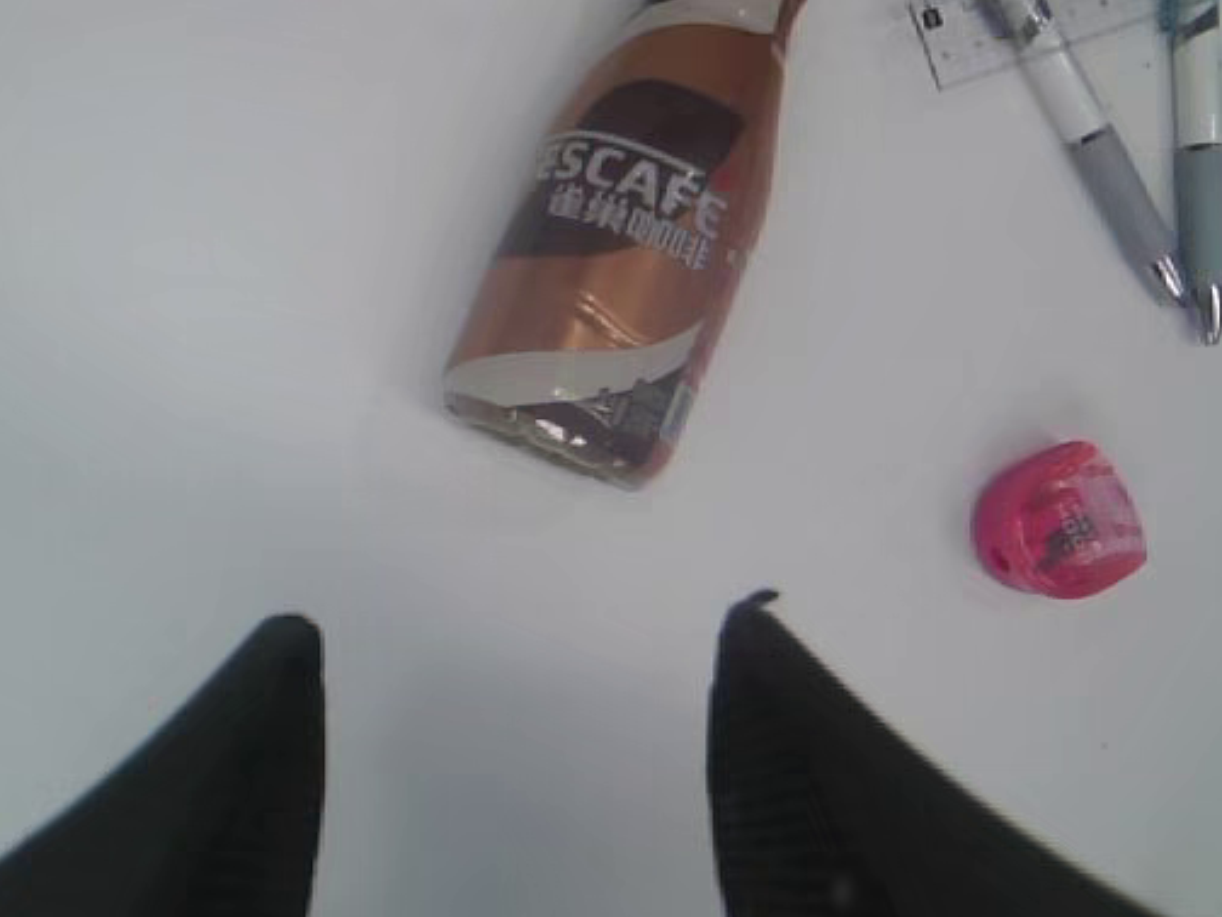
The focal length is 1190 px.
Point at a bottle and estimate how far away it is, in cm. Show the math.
Pixel: (607, 289)
Edges: (572, 100), (769, 181)
Size in the image = sqrt((769 - 572)^2 + (181 - 100)^2) = 213 px
Real size ≈ 5.0 cm
Depth = focal length * real size / size in the image = 1190 * 5.0 / 213 = 27.9 cm
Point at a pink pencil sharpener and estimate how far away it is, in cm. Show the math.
Pixel: (1060, 532)
Edges: (986, 564), (1127, 494)
Size in the image = sqrt((1127 - 986)^2 + (564 - 494)^2) = 157 px
Real size ≈ 4.1 cm
Depth = focal length * real size / size in the image = 1190 * 4.1 / 157 = 31.1 cm
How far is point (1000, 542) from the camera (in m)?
0.32
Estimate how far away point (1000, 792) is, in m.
0.33
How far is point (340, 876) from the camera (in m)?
0.30
